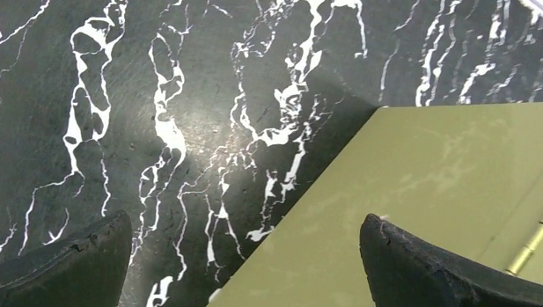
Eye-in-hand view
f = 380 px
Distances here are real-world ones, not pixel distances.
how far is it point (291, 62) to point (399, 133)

The segment joining point (291, 62) and point (399, 133) has a length of 9.5 cm.

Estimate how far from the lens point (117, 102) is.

Along the camera's viewing axis, point (117, 102) is 24.8 cm out.

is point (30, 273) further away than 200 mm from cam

No

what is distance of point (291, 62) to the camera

Seen from the camera, point (291, 62) lies at a depth of 29.6 cm.

